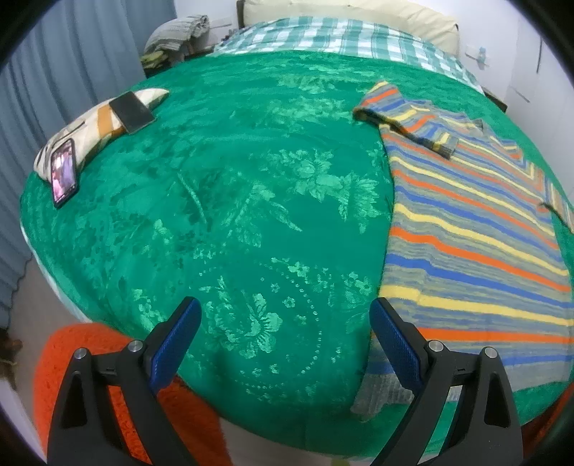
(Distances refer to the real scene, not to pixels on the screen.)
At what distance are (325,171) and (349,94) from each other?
0.261 m

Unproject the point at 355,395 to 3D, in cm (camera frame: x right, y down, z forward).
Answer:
(4.6, 10.1, 10.9)

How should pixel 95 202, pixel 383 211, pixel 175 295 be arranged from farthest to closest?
pixel 95 202, pixel 383 211, pixel 175 295

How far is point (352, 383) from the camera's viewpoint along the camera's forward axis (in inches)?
4.55

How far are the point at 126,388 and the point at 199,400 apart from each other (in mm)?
100

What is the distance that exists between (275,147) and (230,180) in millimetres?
73

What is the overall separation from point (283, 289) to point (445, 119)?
17.45 inches

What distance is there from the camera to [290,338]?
135 mm

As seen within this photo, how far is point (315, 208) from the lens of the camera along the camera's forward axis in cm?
19.2

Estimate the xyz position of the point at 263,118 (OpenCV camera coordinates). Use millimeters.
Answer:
(-30, -176, 295)

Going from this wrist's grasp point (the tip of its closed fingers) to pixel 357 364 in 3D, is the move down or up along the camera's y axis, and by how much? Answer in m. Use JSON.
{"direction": "down", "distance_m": 0.049}

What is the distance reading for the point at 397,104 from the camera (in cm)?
29.1

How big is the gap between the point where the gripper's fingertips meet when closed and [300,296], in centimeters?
2.3

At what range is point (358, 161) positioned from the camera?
0.228 metres

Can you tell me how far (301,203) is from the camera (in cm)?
19.7

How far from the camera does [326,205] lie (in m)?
0.193

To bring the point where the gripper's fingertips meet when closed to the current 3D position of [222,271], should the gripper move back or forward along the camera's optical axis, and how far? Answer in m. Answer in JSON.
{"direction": "forward", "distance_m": 0.032}

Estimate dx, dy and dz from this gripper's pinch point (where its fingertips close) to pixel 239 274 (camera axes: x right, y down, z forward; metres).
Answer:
(-0.032, -0.007, 0.030)

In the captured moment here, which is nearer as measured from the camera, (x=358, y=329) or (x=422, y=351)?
(x=422, y=351)

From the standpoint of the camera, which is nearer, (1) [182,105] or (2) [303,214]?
(2) [303,214]

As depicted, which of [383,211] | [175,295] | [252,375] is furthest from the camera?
[383,211]

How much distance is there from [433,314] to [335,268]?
0.085 meters

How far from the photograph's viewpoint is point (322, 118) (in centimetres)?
28.7

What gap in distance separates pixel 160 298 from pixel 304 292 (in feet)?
0.365

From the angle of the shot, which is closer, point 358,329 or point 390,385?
point 390,385

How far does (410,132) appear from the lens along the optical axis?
0.250 m

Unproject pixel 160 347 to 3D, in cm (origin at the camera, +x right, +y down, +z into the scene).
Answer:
(-4.6, 4.1, 6.5)
